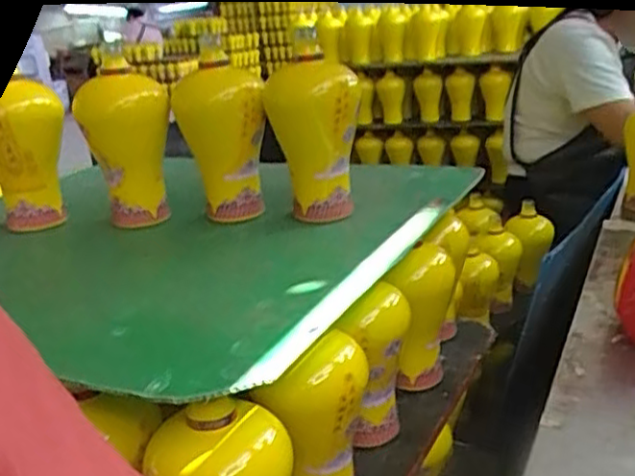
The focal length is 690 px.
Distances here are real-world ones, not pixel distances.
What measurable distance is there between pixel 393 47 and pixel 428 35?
19.0 cm

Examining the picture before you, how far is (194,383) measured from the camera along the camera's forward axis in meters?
0.458

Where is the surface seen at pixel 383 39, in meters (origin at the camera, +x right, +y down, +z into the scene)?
(0.163, -0.488, 1.697)

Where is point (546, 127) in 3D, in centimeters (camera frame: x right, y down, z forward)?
(39.2, -19.0, 118.4)

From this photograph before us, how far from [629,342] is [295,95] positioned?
0.461 metres

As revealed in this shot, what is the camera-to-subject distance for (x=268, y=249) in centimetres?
68.9

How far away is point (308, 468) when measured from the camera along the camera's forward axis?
60.6 cm

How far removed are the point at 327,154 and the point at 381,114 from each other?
45.56 inches

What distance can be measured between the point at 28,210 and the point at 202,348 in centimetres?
38.9

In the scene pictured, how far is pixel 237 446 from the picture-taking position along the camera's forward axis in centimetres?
48.9

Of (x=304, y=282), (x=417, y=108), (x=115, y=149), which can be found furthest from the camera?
(x=417, y=108)

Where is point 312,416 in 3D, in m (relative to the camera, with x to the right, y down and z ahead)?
(-0.004, 0.152, 0.584)

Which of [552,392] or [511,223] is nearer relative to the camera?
[552,392]

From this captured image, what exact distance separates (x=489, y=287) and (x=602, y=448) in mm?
757

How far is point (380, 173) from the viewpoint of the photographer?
2.820 ft

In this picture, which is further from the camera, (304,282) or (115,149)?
(115,149)

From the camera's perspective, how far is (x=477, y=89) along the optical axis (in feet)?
4.766

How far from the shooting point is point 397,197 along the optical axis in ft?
2.688

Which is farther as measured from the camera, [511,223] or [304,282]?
[511,223]

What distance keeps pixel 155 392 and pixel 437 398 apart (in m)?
0.449

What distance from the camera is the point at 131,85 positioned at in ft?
2.362

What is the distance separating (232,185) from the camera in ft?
2.456

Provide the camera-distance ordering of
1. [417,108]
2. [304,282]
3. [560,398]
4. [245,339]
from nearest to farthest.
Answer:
[245,339], [304,282], [560,398], [417,108]
